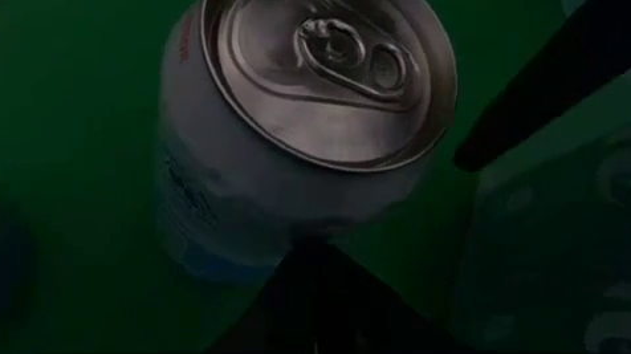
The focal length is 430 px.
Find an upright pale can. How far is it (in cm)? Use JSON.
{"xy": [296, 119], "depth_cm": 8.0}
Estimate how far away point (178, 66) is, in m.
0.086
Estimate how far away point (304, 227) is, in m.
0.092
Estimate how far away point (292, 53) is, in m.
0.083
